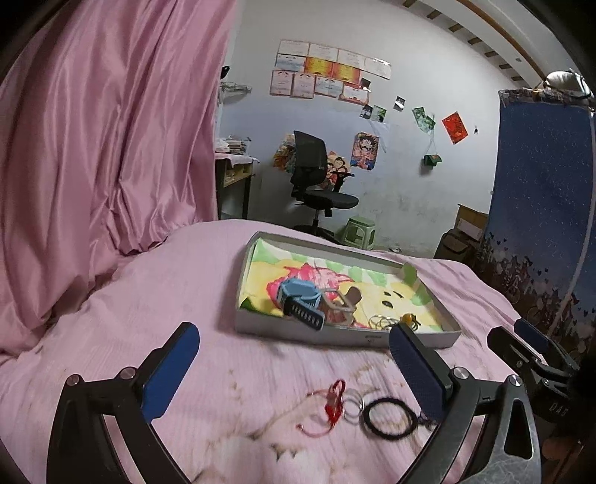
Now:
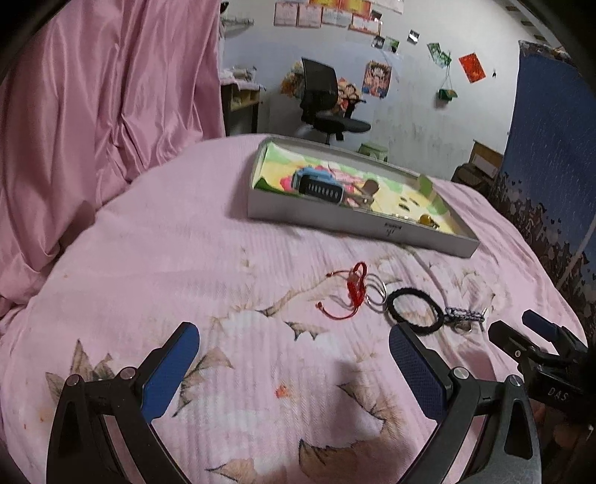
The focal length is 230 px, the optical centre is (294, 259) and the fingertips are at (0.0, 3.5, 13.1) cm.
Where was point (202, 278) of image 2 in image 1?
[195, 403]
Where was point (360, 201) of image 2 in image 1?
[342, 314]
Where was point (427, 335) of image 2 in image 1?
[399, 439]
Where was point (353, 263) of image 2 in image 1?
[333, 380]
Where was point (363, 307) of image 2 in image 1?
[339, 422]
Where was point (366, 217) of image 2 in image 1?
[347, 332]
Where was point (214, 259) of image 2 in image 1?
[204, 380]
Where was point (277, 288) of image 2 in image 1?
[262, 414]
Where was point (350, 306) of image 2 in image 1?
[328, 423]
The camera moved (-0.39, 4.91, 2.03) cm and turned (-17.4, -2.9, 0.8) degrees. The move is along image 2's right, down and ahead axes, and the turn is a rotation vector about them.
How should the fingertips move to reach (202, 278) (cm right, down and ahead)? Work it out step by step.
Same point in image 1: (195, 403)
Lens distortion: too large to triangulate
Depth ≈ 14.5 cm
Right of the camera ≈ -6.1 cm
Down from the camera ≈ 1.3 cm
Offset = (right, down, depth) - fingertips = (-6.1, 1.3, 14.5) - (0.0, 3.5, 13.1) = (-6.1, -2.2, 1.4) cm
Between the fingers? no
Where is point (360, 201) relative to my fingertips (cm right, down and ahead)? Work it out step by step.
Same point in image 1: (342, 314)
Lens distortion: too large to triangulate
Depth ≈ 25.3 cm
Right of the camera ≈ 7.6 cm
Down from the camera ≈ -6.8 cm
Offset = (right, down, depth) - fingertips = (7.6, -6.8, 25.3) - (0.0, 3.5, 13.1) = (7.6, -10.3, 12.2) cm
Between the fingers? no
